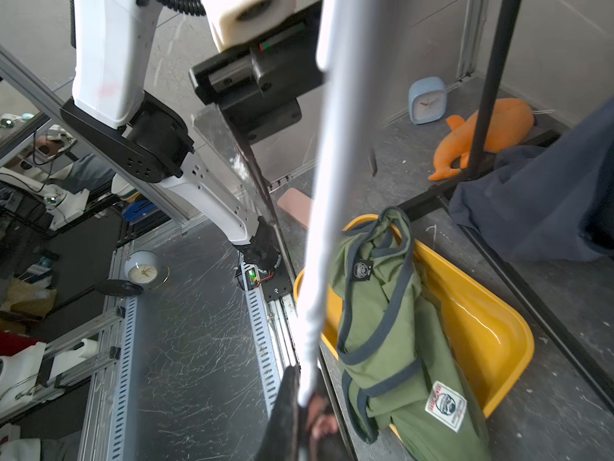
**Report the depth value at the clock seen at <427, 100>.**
approx. 67.8 centimetres

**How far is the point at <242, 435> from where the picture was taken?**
approx. 49.3 centimetres

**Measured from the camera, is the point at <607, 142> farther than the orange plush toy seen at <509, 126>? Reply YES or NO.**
NO

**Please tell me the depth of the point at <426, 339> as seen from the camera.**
approx. 38.4 centimetres

